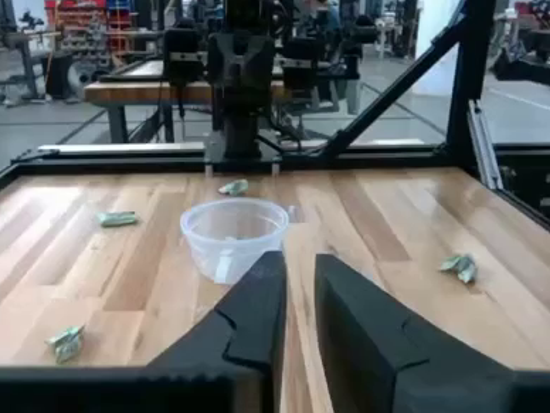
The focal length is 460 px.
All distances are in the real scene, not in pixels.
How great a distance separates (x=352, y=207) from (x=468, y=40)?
0.332m

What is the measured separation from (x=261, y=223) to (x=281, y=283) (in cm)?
40.6

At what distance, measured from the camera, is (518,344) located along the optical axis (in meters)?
0.370

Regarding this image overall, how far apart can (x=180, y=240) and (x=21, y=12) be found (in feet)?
15.401

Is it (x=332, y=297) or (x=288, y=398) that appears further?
(x=288, y=398)

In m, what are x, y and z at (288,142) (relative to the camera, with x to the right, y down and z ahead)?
(0.023, -0.112, 0.806)

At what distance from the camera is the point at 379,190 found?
0.677 meters

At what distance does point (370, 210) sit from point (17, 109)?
187.39 inches

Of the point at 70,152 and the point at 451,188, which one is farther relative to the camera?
the point at 70,152

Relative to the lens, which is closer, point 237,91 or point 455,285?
point 455,285

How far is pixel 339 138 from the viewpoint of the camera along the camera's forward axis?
2.499 ft

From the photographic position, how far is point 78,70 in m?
4.097

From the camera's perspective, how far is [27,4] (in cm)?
417.1

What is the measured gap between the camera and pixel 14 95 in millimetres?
4383

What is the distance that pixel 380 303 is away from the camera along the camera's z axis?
80 millimetres

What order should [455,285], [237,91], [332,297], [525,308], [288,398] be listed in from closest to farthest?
1. [332,297]
2. [288,398]
3. [525,308]
4. [455,285]
5. [237,91]

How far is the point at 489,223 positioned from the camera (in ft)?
1.897

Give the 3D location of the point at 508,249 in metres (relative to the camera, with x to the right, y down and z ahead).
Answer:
(0.259, 0.047, 0.515)

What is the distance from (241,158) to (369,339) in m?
0.689

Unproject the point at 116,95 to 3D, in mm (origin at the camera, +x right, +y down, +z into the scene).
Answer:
(-492, -344, 1405)

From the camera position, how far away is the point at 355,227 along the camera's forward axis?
565mm

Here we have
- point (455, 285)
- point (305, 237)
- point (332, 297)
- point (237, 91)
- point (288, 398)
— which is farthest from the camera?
point (237, 91)

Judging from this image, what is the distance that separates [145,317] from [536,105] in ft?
13.042
